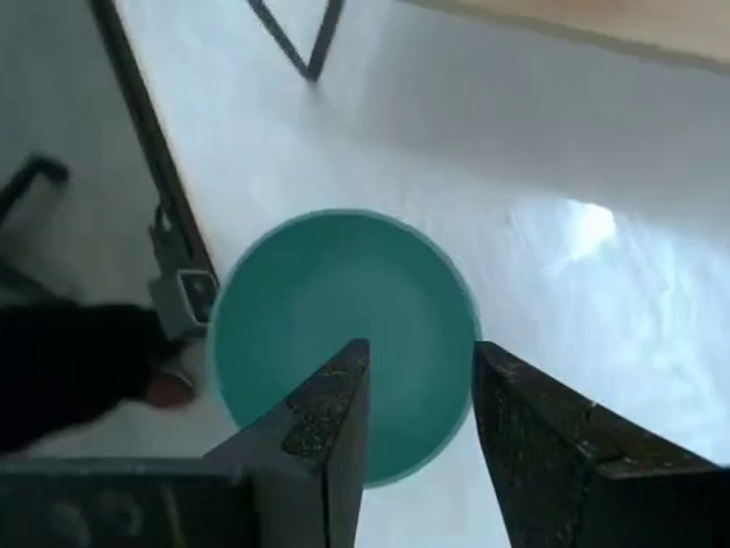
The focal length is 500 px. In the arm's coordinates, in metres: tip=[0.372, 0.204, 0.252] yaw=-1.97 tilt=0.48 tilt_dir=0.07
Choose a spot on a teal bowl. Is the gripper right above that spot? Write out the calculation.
Teal bowl: at (342, 279)
Spot straight below the gripper: (471, 325)
Error right in the picture ≈ -0.071 m
Error up in the picture ≈ 0.029 m
Picture right, in the arm's axes = (cos(yaw), sin(yaw)) = (cos(-1.97), sin(-1.97)) = (-0.389, -0.921)
Picture up, in the arm's axes = (-sin(yaw), cos(yaw)) = (0.921, -0.389)
Move = error right * picture right + error up * picture up = -0.071 * (-0.389, -0.921) + 0.029 * (0.921, -0.389) = (0.054, 0.054) m
Target = tip + move = (0.372, 0.204) + (0.054, 0.054) = (0.426, 0.258) m
Length of the move = sqrt(0.054^2 + 0.054^2) = 0.076 m
Lined up (within 0.02 m)? 0.076 >= 0.02, so no
